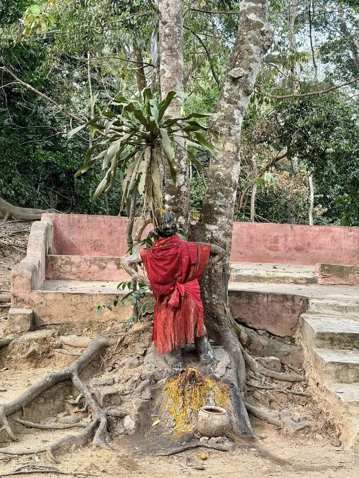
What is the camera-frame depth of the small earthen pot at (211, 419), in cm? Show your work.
Edge pixels: (196, 421), (229, 421)
Physical size across the line of sight ≈ 27.3 cm
Apparent size = 229 - 196 = 33 px
Focal length ≈ 510 px
Distance from the camera = focal length × physical size / apparent size = 510 × 27.3 / 33 = 421.9 cm
